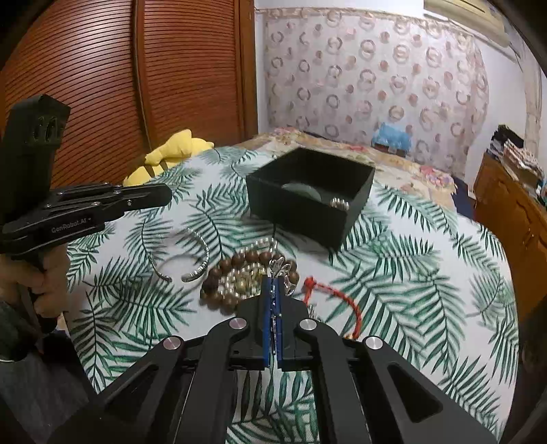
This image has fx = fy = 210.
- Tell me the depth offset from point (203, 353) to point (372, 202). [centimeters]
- 22.9 cm
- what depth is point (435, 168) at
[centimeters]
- 148.8 cm
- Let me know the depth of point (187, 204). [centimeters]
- 30.7 cm
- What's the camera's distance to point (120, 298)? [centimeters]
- 18.1 cm
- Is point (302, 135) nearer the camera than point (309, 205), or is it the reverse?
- point (309, 205)
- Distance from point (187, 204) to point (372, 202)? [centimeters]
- 28.3 cm
